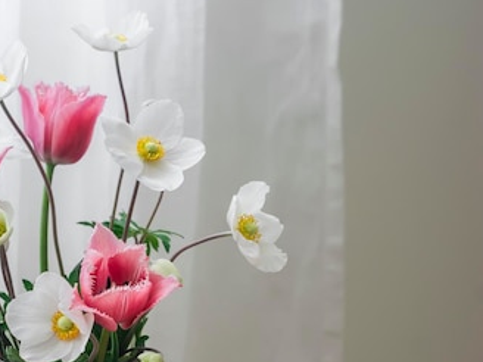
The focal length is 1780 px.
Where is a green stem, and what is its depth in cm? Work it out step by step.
Pixel: (44, 180)
Edge pixels: (2, 100), (65, 275)
Apparent size = √((65 - 2)² + (275 - 100)²) = 186 px
Actual size ≈ 11.2 cm
Depth = focal length · actual size / apparent size = 1780 · 11.2 / 186 = 107.2 cm
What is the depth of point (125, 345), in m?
1.095
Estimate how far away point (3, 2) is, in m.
1.291
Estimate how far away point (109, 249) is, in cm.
102.9
